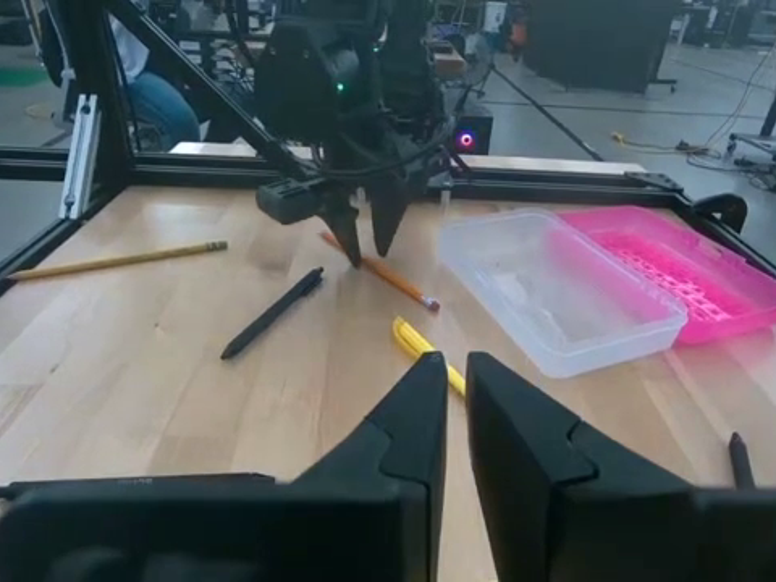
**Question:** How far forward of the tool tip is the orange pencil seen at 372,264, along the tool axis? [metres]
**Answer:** Around 0.388 metres forward.

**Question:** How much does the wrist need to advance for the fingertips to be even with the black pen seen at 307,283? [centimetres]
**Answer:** The black pen seen at 307,283 is 34.5 centimetres ahead.

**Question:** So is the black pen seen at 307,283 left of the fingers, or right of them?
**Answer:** My answer: left.

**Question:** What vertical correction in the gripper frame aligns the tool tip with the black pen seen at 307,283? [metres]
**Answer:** Move 0.106 metres down.

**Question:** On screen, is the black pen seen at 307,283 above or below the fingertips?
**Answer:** In the frame, the black pen seen at 307,283 is above the fingertips.

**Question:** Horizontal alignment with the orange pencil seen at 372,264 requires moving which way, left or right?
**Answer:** My answer: left.

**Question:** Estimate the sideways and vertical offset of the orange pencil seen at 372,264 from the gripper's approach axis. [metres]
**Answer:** Move 0.047 metres left and 0.102 metres down.

